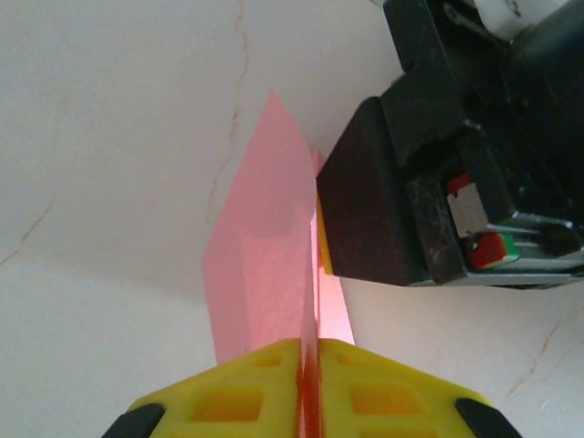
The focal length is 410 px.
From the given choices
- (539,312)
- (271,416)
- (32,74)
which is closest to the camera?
(271,416)

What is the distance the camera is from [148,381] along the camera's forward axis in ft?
0.680

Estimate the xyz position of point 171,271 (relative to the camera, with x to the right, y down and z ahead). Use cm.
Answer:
(-6.2, 2.7, 21.4)

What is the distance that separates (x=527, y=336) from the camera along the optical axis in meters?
0.167

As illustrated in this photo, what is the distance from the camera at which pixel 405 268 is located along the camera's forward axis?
10.6 cm

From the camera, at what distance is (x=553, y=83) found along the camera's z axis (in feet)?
0.272

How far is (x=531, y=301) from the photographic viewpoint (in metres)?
0.169

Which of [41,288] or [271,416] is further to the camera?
[41,288]

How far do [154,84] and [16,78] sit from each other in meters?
0.104

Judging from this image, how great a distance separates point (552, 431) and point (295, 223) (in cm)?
13.6

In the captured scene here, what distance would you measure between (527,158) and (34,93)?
0.282 metres

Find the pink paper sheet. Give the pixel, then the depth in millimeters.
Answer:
(264,260), 201 millimeters

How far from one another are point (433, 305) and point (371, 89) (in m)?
0.107

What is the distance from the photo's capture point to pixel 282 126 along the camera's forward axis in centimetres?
21.1

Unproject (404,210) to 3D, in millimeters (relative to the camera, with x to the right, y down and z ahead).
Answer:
(30, -2, 110)

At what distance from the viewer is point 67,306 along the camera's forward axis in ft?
0.743

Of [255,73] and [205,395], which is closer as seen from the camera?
[205,395]

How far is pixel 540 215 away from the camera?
76 mm
